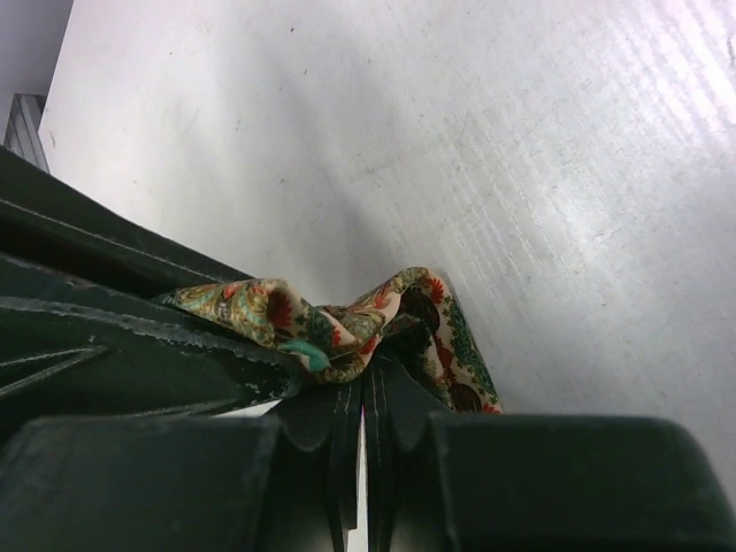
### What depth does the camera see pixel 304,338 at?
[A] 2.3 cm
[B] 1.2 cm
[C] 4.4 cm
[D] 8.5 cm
[D] 8.5 cm

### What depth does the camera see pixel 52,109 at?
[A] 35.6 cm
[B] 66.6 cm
[A] 35.6 cm

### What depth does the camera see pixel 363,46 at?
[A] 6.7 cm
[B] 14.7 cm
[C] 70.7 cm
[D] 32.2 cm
[B] 14.7 cm

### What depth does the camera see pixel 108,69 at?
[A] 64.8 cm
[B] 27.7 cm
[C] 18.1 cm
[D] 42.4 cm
[B] 27.7 cm

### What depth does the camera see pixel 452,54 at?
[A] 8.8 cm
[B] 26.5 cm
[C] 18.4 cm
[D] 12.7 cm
[D] 12.7 cm

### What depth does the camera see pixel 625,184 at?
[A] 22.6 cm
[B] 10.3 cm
[B] 10.3 cm

